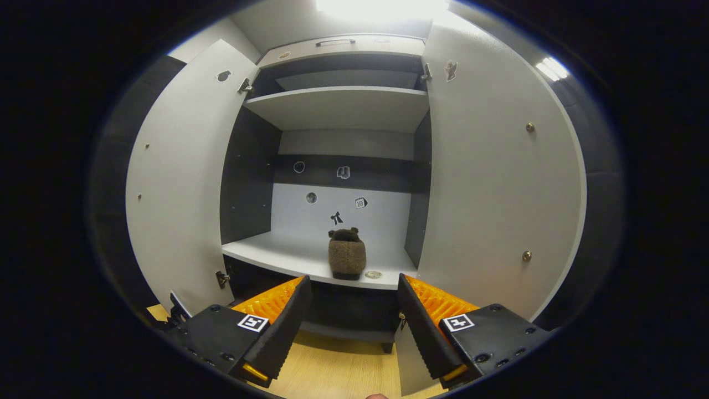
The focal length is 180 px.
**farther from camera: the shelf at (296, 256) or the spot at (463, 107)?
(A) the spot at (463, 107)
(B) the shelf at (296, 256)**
(B)

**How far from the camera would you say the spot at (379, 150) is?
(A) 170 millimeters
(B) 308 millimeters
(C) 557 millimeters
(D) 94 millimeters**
(C)

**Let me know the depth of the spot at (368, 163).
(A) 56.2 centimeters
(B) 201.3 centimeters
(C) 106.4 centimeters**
(A)

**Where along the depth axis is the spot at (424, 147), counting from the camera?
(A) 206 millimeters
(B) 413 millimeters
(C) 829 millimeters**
(B)

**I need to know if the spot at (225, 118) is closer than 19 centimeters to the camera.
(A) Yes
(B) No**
(B)

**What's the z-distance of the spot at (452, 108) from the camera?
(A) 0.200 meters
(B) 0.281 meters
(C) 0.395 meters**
(A)

